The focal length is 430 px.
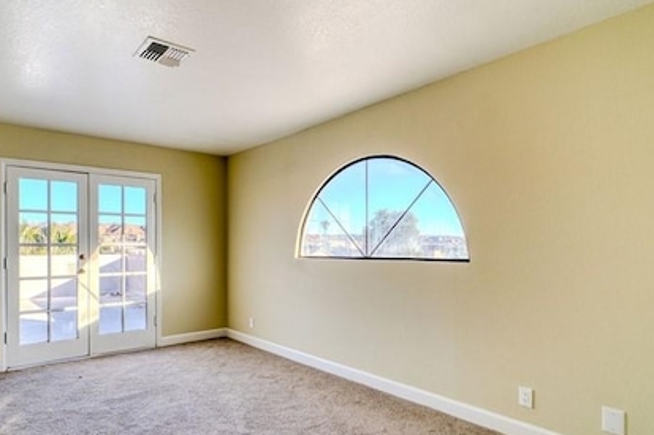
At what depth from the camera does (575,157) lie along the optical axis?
9.01 ft

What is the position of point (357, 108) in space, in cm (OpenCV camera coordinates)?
(22, -95, 396)

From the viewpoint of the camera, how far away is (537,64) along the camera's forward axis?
2.93 metres

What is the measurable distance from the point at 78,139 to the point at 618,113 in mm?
4562

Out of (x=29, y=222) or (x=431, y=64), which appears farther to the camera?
(x=29, y=222)

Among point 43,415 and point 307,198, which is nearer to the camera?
point 43,415

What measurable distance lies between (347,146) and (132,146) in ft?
8.29

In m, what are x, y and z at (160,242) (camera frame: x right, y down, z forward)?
(-2.04, 0.31, 4.91)

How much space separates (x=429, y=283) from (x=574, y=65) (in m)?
1.63

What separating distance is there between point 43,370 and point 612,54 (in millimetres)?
4996

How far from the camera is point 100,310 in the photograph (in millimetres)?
4333

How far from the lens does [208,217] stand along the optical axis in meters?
5.40

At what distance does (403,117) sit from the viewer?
144 inches

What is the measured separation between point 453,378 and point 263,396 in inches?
57.3

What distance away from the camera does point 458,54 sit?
2980mm

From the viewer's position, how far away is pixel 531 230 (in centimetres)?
290

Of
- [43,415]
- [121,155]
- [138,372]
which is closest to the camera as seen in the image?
[43,415]

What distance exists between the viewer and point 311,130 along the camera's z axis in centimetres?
450

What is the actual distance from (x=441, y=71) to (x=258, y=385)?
287 centimetres

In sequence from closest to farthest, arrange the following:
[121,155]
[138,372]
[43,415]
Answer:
[43,415], [138,372], [121,155]

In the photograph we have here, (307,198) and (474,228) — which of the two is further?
(307,198)

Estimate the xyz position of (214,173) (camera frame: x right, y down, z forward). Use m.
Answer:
(-1.52, -0.58, 5.50)

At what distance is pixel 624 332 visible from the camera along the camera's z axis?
254 centimetres
